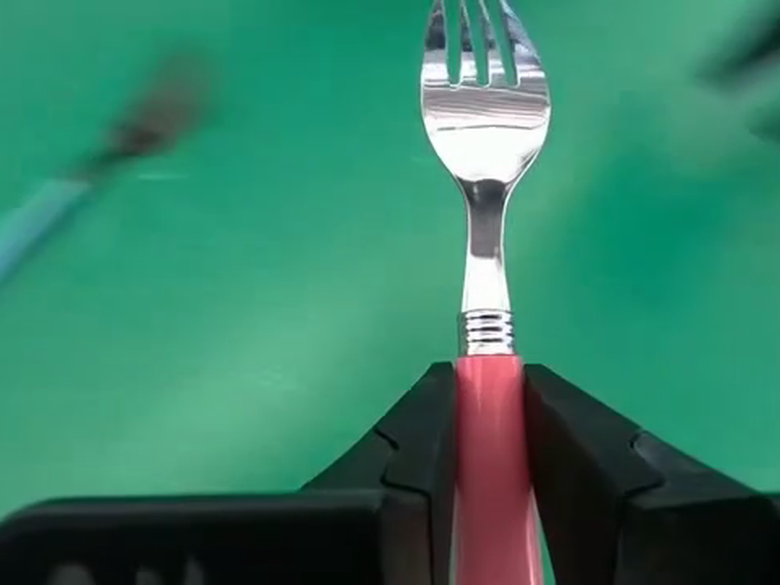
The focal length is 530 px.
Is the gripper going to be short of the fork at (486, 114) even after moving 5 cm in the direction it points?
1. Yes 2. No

2

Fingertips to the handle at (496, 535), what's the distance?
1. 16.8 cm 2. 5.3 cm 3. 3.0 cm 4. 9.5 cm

3

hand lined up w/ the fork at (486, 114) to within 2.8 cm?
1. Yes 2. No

2

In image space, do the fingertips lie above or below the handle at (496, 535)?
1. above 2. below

1

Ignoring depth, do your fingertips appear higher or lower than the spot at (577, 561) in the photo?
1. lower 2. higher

2

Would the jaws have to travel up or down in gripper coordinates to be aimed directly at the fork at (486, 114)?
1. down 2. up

2

